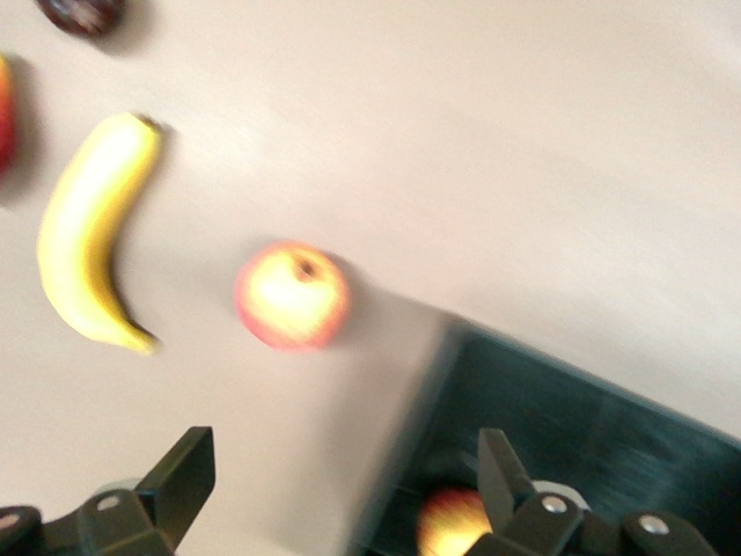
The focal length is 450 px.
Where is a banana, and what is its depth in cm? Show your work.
Location: (96, 191)
Endpoints: (95, 339), (101, 123)
Span in pixels = √((101 − 95)² + (339 − 123)²) = 216 px
Physical span ≈ 18.1 cm
Depth = focal length × physical span ÷ span in pixels = 450 × 18.1 ÷ 216 = 37.7 cm
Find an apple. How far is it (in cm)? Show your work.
Location: (292, 294)
Endpoints: (254, 335), (330, 259)
Span in pixels = √((330 − 254)² + (335 − 259)²) = 107 px
Physical span ≈ 7.6 cm
Depth = focal length × physical span ÷ span in pixels = 450 × 7.6 ÷ 107 = 32.0 cm
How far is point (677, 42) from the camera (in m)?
0.334
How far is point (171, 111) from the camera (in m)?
0.367
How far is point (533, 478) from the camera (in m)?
0.377
